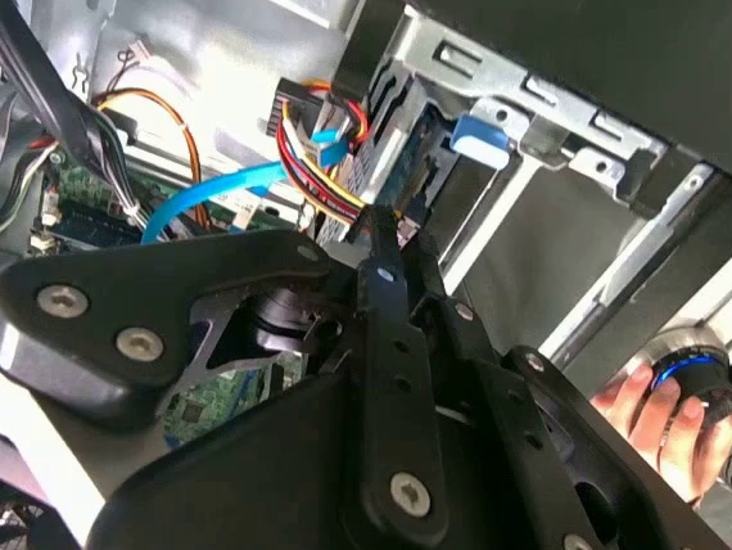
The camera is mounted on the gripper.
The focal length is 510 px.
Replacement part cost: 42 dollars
How far do you reckon the surface at (292, 316) is from the blue-ringed knob at (695, 372)? Tell me briefly.
=> ~38.8 cm
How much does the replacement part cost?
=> The replacement part costs 42 dollars.
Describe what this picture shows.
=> A black robotic gripper reaches into an open metal case with wires and green circuit boards, while a hand holds a round device with a blue ring at the right.
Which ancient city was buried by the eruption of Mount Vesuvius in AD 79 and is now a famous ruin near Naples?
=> Pompeii was buried by that eruption.
Camera-wise, the surface at (30, 306) or the blue-ringed knob at (695, 372), which is closer? Tell me briefly.
=> The surface at (30, 306) is the nearer one.
The surface at (284, 440) — depth? Tell me briefly.
=> It's about 7.0 cm away.
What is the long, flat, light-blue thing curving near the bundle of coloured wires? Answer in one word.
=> Cable
If I drew a straight line from the surface at (284, 440) to the surface at (30, 306), how long would it be? Tell me briefly.
=> ~3.8 cm
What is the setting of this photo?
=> It is the inside of an opened computer case.
